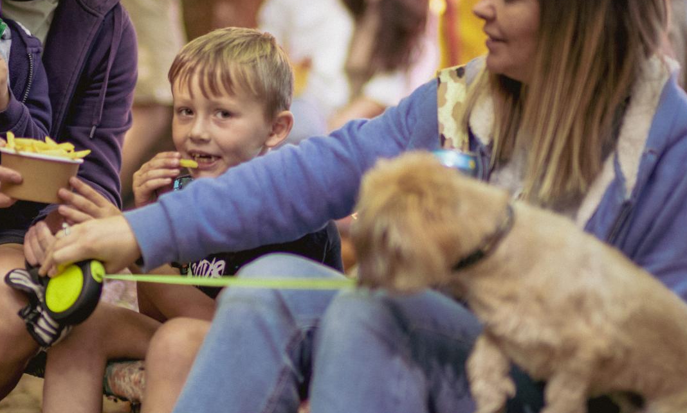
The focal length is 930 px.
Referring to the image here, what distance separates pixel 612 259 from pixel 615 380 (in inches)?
7.9

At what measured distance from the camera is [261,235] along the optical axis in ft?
6.66

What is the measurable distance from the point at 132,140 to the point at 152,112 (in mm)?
194

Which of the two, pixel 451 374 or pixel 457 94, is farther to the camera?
pixel 457 94

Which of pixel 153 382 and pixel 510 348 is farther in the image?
pixel 153 382

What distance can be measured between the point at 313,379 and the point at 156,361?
44 centimetres

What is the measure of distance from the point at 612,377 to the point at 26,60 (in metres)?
1.57

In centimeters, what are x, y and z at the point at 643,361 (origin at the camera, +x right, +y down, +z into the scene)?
(48, 25, 157)

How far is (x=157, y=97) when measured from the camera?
4893mm

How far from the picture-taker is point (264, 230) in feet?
6.65

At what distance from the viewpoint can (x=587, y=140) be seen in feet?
6.00

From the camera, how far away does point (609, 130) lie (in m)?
1.84

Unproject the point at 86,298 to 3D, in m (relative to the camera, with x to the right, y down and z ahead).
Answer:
(-0.51, 0.19, 1.83)

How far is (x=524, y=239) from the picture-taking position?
1.54m

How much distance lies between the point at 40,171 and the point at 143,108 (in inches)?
124

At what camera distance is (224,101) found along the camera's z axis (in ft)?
7.90

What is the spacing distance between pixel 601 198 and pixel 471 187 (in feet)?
1.35

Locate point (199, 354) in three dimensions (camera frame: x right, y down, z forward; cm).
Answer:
(-26, 27, 168)

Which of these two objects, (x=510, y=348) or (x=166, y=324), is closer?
(x=510, y=348)

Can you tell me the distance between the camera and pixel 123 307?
7.13 feet

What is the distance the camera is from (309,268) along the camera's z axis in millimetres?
1787
